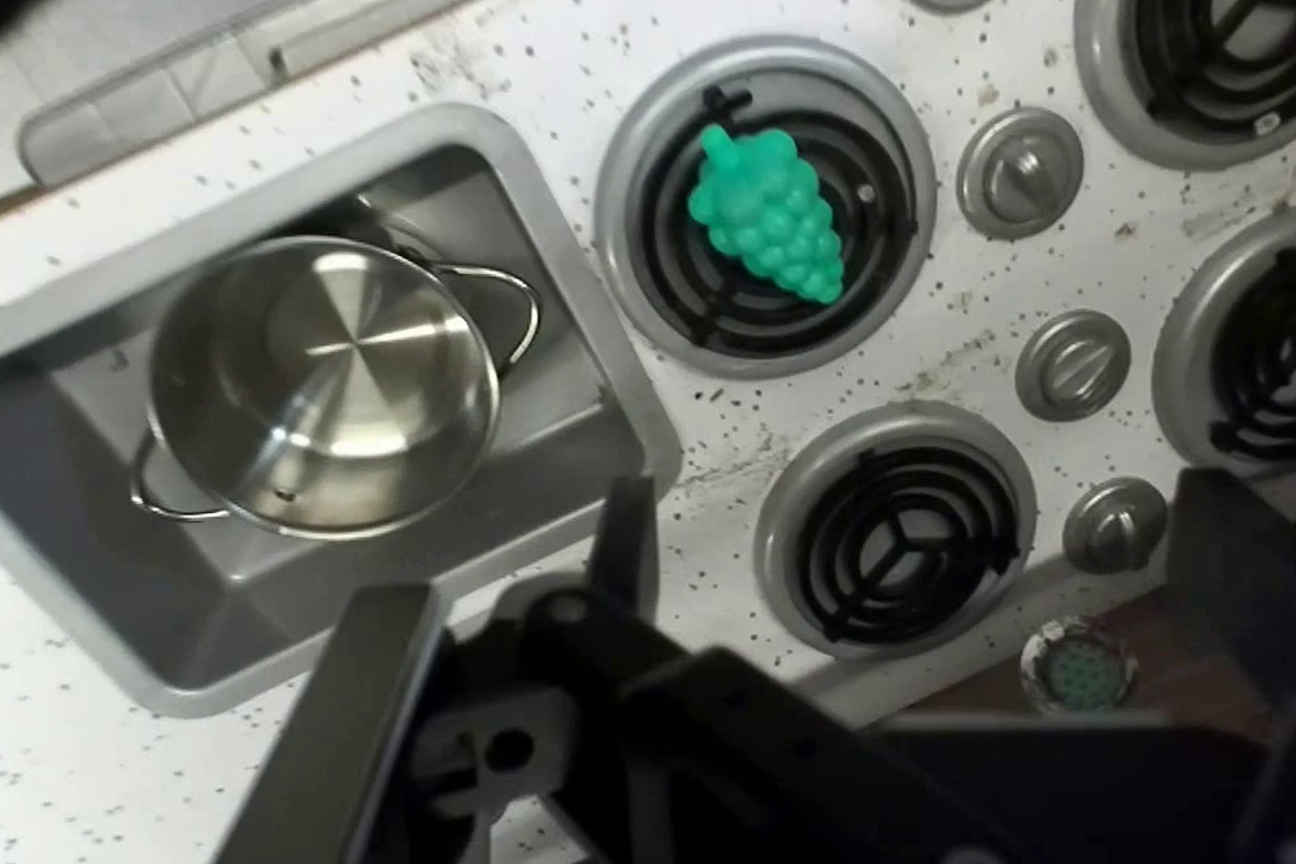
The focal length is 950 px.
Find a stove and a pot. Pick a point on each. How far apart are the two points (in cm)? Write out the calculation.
Stove: pixel (981, 299), depth: about 39.4 cm
Pot: pixel (324, 385), depth: about 38.7 cm
Gap in the image plane: about 27.1 cm
Depth gap = 39.4 - 38.7 = 0.7 cm
Total distance = sqrt(gap in the image plane^2 + depth gap^2) = sqrt(27.1^2 + 0.7^2) = 27.1 cm
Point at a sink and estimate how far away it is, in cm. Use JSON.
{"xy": [78, 506], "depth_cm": 39.0}
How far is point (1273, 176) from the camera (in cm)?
40.2
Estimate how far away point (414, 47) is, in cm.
32.3
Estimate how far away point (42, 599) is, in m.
0.372
